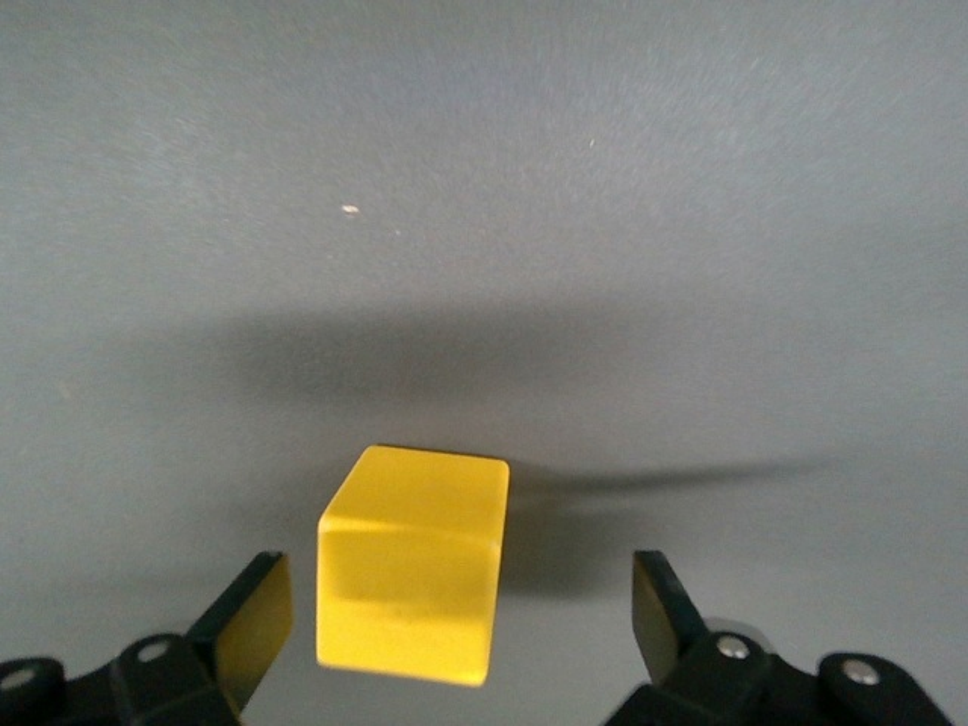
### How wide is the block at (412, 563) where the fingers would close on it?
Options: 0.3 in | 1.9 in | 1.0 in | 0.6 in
1.9 in

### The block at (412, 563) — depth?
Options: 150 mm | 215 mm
150 mm

